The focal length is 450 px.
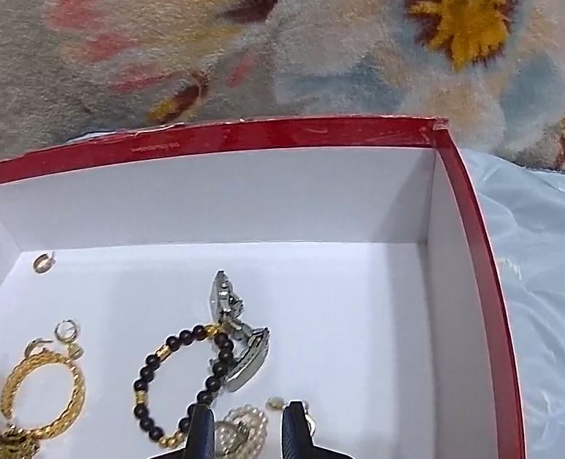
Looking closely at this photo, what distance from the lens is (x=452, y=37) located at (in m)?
0.250

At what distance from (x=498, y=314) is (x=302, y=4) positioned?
207 mm

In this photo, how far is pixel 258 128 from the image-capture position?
0.792 feet

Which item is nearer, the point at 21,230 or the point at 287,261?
the point at 287,261

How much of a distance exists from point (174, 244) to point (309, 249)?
9.4 centimetres

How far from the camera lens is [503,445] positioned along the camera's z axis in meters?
0.110

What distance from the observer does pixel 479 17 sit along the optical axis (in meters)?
0.237

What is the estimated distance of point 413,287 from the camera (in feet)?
0.835

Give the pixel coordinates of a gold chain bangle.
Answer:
[47,395]

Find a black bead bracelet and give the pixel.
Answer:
(182, 379)

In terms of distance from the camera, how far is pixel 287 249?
29.1 centimetres

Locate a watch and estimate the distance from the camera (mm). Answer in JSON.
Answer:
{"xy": [240, 329], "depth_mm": 236}

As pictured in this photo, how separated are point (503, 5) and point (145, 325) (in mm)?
295

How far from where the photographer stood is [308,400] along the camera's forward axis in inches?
8.31

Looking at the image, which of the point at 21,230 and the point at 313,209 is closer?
the point at 313,209

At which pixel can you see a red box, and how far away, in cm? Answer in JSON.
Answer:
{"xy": [492, 329], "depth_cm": 14.0}

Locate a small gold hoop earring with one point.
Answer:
(42, 263)

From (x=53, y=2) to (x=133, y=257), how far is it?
188mm

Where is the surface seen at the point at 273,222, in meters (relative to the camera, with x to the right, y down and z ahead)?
(-0.006, -0.004, 0.284)

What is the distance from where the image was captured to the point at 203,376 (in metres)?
0.228

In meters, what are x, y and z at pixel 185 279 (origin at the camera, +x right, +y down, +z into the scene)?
(-0.062, 0.031, 0.284)

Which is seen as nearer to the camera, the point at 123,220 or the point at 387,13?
the point at 387,13
